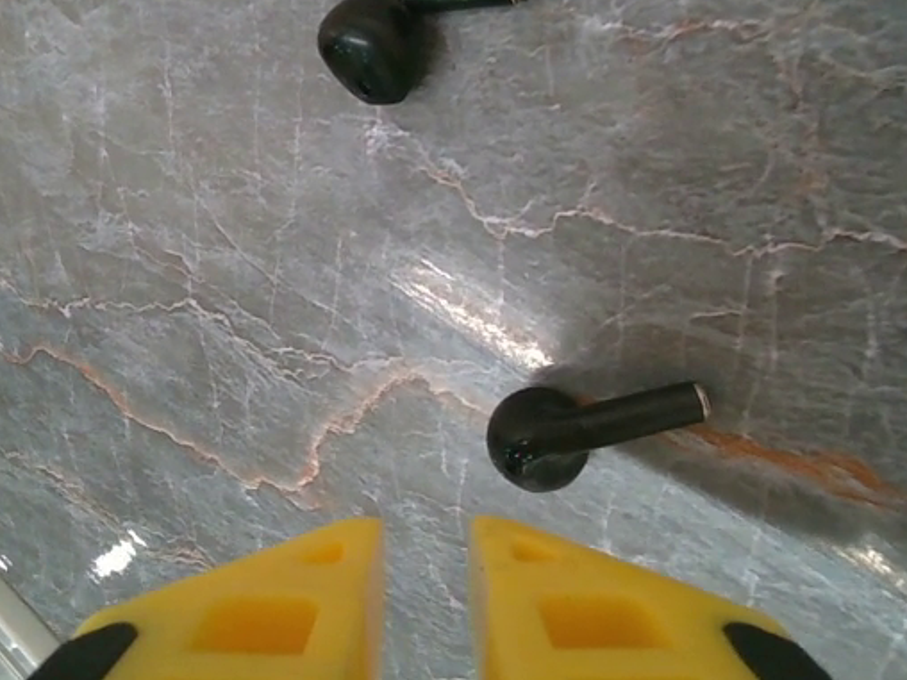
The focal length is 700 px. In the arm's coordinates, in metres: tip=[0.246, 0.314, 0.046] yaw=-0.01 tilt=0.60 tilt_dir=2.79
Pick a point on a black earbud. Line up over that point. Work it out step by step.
Black earbud: at (375, 33)
Going straight down, the gripper lands at: (492, 484)
Offset right in the image ≈ -0.020 m
Offset up in the image ≈ 0.067 m
Image right, in the arm's axes = (cos(yaw), sin(yaw)) = (cos(-0.01), sin(-0.01)) = (1.000, -0.010)
Image up, in the arm's axes = (-sin(yaw), cos(yaw)) = (0.010, 1.000)
Move = offset right × image right + offset up × image up = -0.020 × (1.000, -0.010) + 0.067 × (0.010, 1.000) = (-0.019, 0.067) m
Target = tip + move = (0.246, 0.314) + (-0.019, 0.067) = (0.227, 0.381) m
Length of the move = √((-0.019)² + 0.067²) = 0.070 m
Lined up to begin with (within 0.02 m)? 0.070 ≥ 0.02, so no
